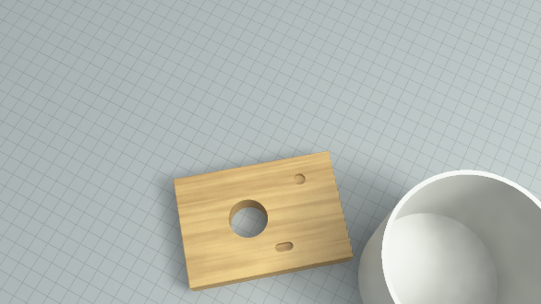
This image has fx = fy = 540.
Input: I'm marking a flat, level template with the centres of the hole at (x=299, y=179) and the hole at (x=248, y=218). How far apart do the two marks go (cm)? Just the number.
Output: 4
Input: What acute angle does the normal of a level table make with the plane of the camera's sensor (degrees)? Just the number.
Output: 70
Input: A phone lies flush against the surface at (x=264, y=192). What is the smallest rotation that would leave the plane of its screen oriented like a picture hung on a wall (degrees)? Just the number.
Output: 90
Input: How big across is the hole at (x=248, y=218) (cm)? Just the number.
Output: 3
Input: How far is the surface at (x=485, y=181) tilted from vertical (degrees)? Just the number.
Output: 1
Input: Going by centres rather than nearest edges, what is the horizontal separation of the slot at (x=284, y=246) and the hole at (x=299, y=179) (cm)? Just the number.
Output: 5
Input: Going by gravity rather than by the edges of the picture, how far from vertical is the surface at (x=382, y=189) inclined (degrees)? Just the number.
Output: 90
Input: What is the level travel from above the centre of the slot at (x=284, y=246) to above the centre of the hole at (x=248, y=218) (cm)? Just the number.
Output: 3
